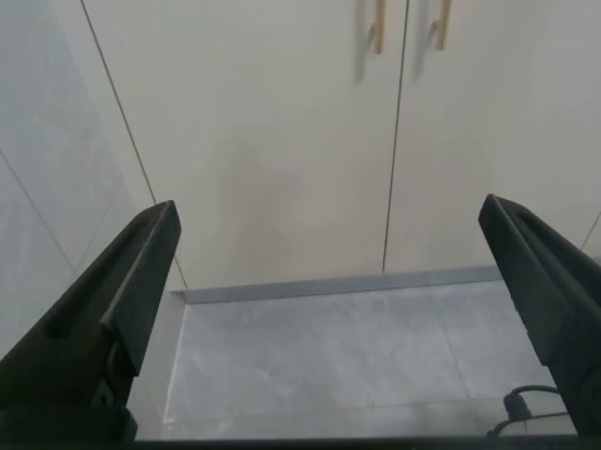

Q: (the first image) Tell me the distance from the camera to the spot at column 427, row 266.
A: 81.4 centimeters
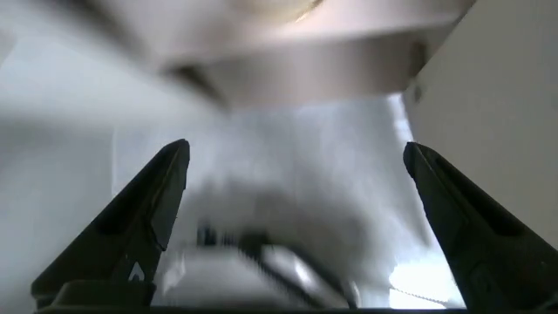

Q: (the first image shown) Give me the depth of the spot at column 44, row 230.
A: 41.4 centimeters
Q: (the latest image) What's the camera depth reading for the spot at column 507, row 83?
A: 24.7 centimeters
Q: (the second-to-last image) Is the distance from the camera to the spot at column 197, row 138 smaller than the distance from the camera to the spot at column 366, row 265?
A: yes
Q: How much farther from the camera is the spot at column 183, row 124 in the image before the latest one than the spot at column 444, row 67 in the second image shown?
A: 20.7 centimeters
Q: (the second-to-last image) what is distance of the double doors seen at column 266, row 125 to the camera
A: 58.7 centimeters
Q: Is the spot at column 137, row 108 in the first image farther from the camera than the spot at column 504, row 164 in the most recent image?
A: yes
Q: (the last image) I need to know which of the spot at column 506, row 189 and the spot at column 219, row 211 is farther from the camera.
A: the spot at column 219, row 211
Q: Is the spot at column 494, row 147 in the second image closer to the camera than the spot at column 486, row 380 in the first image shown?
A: yes
